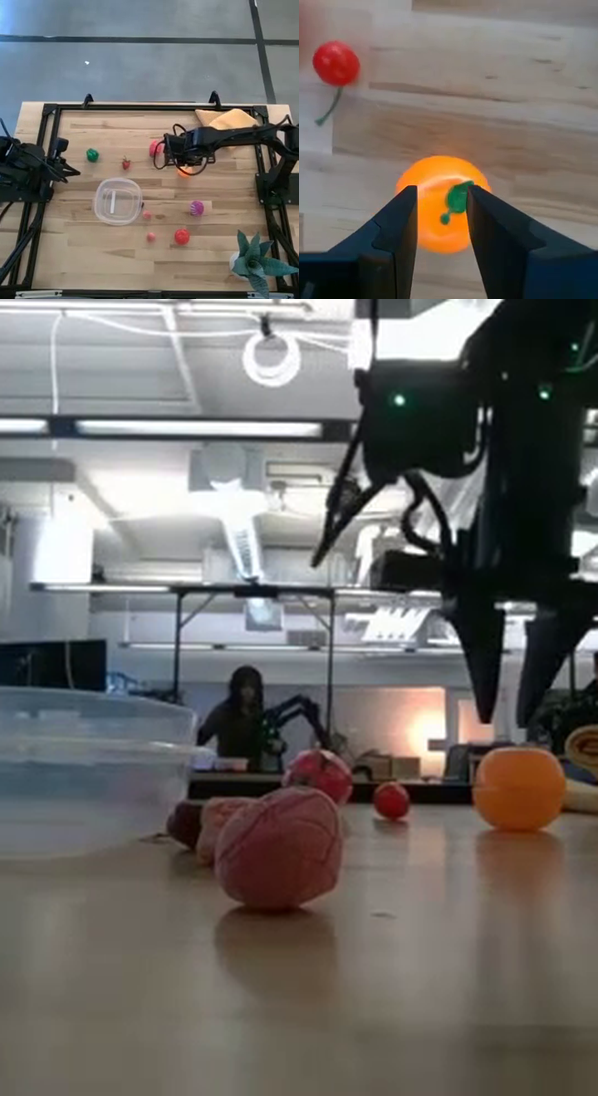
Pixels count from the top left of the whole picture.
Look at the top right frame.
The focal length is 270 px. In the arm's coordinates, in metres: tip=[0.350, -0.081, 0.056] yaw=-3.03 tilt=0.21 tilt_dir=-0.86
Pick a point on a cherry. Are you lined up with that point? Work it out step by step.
Cherry: at (335, 63)
Going straight down, the gripper lands at: (447, 182)
Gap right in the image ~ -0.063 m
Gap up in the image ~ 0.058 m
Image right, in the arm's axes = (cos(yaw), sin(yaw)) = (cos(-3.03), sin(-3.03)) = (-0.994, -0.111)
Image up, in the arm's axes = (-sin(yaw), cos(yaw)) = (0.111, -0.994)
Move = gap right * image right + gap up * image up = -0.063 * (-0.994, -0.111) + 0.058 * (0.111, -0.994) = (0.069, -0.051) m
New position = tip + move = (0.350, -0.081) + (0.069, -0.051) = (0.419, -0.132) m
Distance to move = sqrt(0.069**2 + (-0.051)**2) = 0.086 m
Lined up (within 0.02 m)? 0.086 >= 0.02, so no
